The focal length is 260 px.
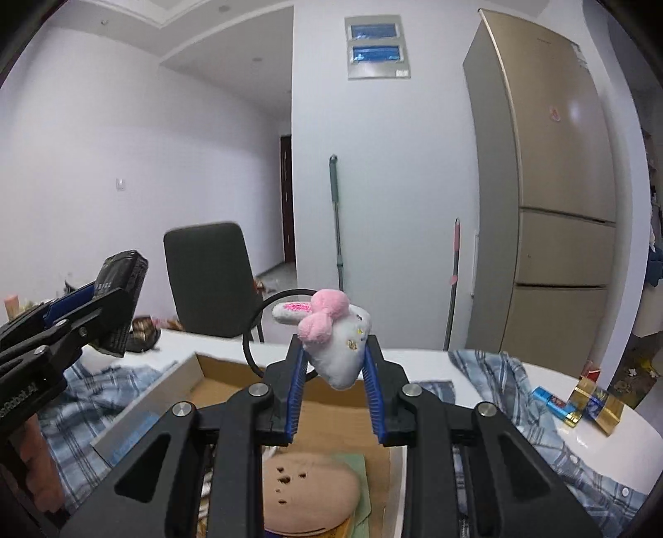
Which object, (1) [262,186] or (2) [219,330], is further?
(1) [262,186]

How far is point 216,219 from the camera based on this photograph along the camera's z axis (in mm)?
2495

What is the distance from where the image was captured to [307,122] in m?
1.173

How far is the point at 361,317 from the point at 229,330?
111.4 centimetres

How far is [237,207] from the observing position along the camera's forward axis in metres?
2.887

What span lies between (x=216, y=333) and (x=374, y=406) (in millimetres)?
1148

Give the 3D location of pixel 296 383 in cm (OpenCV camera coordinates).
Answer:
(-1.3, 3.9, 8.8)

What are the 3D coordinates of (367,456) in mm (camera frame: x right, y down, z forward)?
(32, 156, 178)

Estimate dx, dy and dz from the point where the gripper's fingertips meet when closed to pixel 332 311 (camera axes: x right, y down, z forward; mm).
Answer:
(0, -21, -18)

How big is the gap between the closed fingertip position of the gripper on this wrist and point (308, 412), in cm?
14.9

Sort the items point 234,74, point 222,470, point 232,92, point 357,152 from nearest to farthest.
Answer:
point 222,470
point 357,152
point 234,74
point 232,92

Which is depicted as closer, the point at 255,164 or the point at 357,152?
the point at 357,152

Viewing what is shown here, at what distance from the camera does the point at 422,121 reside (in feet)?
3.407

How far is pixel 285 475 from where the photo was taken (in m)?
0.135

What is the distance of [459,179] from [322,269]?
2.809 ft

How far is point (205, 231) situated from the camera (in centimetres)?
90.6

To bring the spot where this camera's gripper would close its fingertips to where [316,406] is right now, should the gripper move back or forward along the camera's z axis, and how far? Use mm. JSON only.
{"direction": "forward", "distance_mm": 114}

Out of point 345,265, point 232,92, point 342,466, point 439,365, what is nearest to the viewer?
point 342,466

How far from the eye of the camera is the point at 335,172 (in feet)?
3.947

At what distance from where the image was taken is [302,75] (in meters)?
1.095

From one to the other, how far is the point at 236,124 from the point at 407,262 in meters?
2.748

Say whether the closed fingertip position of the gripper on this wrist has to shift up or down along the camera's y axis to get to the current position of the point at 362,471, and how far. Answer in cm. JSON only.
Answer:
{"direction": "down", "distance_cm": 11.8}

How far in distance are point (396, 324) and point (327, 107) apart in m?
1.231

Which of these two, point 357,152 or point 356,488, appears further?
point 357,152

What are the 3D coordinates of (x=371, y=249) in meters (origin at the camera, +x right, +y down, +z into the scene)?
(0.208, -0.136, 1.272)

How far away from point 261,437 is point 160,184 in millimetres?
2289

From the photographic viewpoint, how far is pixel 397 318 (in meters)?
1.330
